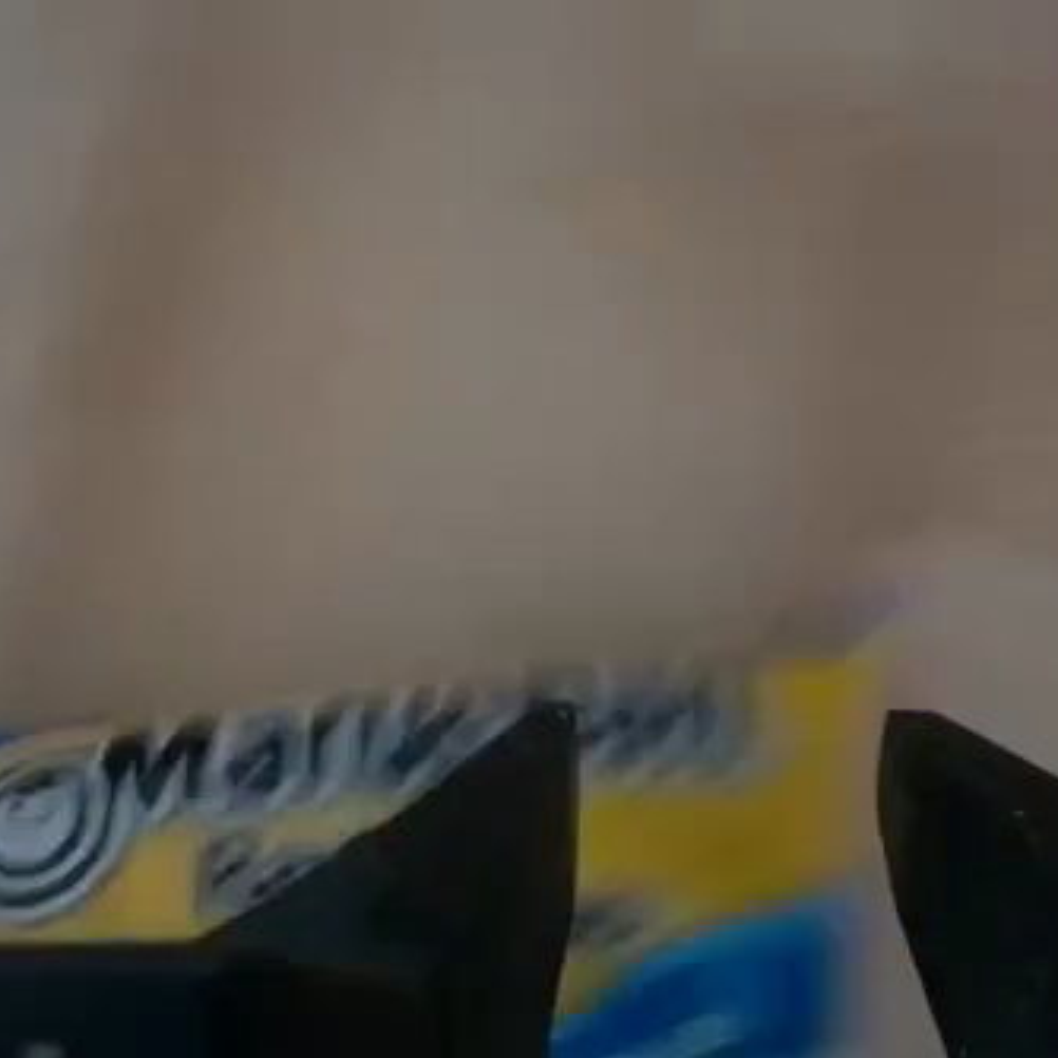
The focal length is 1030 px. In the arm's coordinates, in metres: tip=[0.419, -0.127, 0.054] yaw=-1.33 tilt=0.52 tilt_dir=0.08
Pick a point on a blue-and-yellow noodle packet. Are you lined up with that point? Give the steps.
Blue-and-yellow noodle packet: at (118, 828)
Where the gripper would land: (688, 757)
Gap right in the image ≈ -0.075 m
Gap up in the image ≈ -0.008 m
Image right, in the arm's axes = (cos(yaw), sin(yaw)) = (cos(-1.33), sin(-1.33)) = (0.238, -0.971)
Image up, in the arm's axes = (-sin(yaw), cos(yaw)) = (0.971, 0.238)
Move = gap right · image right + gap up · image up = -0.075 · (0.238, -0.971) + (-0.008) · (0.971, 0.238) = (-0.026, 0.071) m
Goal = tip + move = (0.419, -0.127) + (-0.026, 0.071) = (0.393, -0.056) m
Length of the move = √((-0.026)² + 0.071²) = 0.076 m
Lined up (within 0.02 m)? 0.076 ≥ 0.02, so no
